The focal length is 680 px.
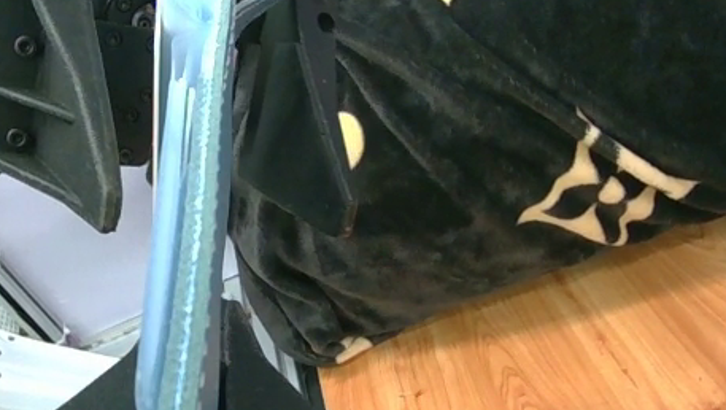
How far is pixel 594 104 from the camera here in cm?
54.8

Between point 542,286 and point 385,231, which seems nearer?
point 385,231

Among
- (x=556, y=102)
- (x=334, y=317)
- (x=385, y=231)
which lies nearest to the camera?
(x=556, y=102)

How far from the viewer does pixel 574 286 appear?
0.67 metres

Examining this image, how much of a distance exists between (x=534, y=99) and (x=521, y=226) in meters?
0.10

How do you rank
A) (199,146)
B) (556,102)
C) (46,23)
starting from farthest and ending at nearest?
1. (556,102)
2. (46,23)
3. (199,146)

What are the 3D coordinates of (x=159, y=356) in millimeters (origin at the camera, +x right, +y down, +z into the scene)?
(-23, 17, 75)

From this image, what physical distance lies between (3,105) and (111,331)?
0.69m

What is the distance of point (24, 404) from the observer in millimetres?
441

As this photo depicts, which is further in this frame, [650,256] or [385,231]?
[650,256]

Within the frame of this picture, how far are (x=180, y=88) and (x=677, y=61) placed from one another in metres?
0.53

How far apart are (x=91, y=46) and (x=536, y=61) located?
1.381ft

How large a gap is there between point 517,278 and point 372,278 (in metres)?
0.13

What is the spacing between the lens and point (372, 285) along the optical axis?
0.62 meters

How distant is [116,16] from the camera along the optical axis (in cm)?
22.1

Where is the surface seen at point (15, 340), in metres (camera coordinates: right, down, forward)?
(-0.256, 0.100, 0.465)

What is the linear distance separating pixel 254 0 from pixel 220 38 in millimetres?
157

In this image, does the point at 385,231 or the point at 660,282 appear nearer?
the point at 385,231

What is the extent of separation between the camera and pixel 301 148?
228 mm

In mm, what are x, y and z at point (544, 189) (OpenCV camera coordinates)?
(137, -11, 566)

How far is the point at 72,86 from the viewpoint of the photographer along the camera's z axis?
0.18 metres

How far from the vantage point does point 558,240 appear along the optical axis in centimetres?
59.8

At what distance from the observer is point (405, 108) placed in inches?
21.67
